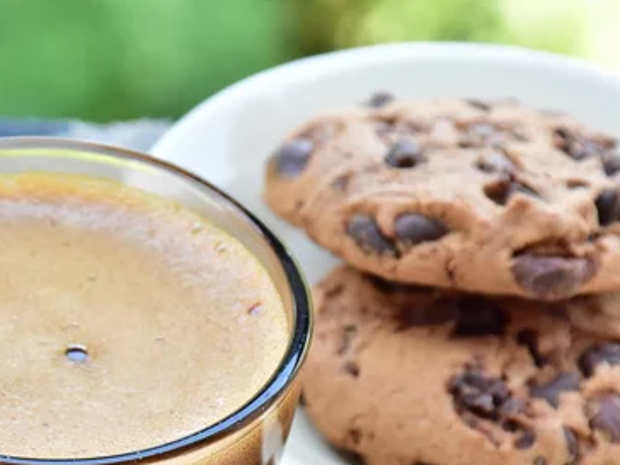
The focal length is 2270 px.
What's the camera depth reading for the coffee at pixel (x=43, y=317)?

Roughly 35 cm

